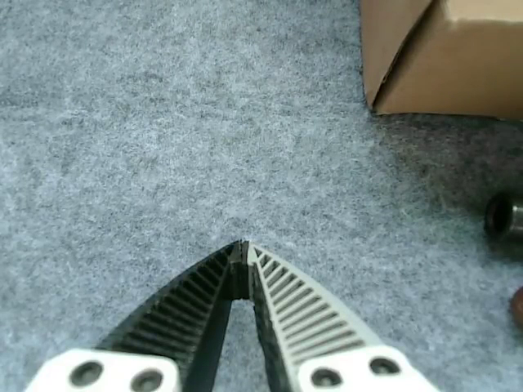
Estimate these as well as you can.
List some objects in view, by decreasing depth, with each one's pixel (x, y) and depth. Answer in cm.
- brown round object: [516, 303], 12.5 cm
- black cylinder: [503, 220], 12.4 cm
- brown cardboard box: [442, 56], 10.2 cm

